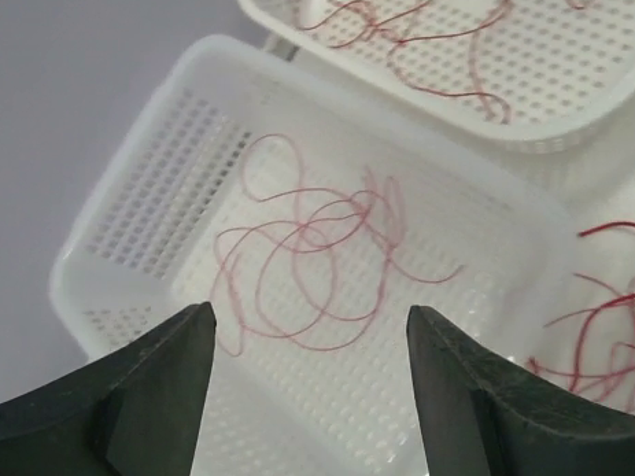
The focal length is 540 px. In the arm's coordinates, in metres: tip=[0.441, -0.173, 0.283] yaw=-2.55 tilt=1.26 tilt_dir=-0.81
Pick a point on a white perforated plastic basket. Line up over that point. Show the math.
White perforated plastic basket: pixel (565, 66)
Going straight down, the gripper lands at: (504, 383)
Offset right in the image ≈ 0.073 m
Offset up in the image ≈ 0.225 m
Image right, in the arm's axes = (cos(yaw), sin(yaw)) = (cos(-2.55), sin(-2.55)) = (-0.830, -0.558)
Image up, in the arm's axes = (-sin(yaw), cos(yaw)) = (0.558, -0.830)
Move = offset right × image right + offset up × image up = 0.073 × (-0.830, -0.558) + 0.225 × (0.558, -0.830) = (0.065, -0.227) m
Target = tip + move = (0.441, -0.173) + (0.065, -0.227) = (0.506, -0.400) m
Length of the move = √(0.065² + (-0.227)²) = 0.236 m
Already lined up (within 0.02 m)? 0.236 ≥ 0.02, so no
